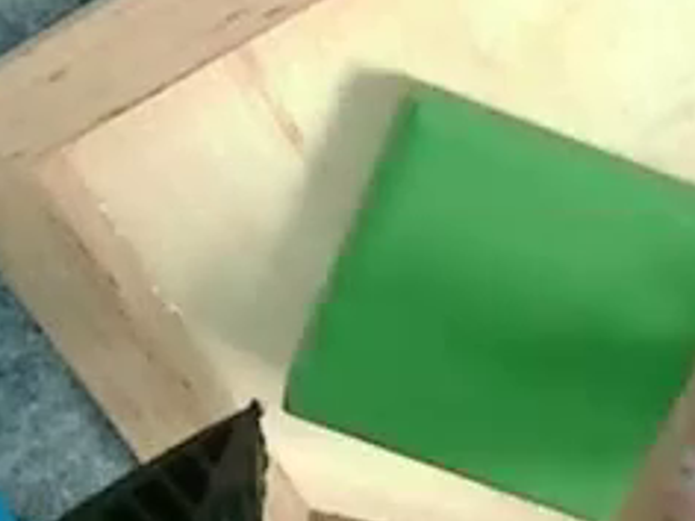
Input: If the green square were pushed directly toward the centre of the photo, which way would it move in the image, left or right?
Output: Left
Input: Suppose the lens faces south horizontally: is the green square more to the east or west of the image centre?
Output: West
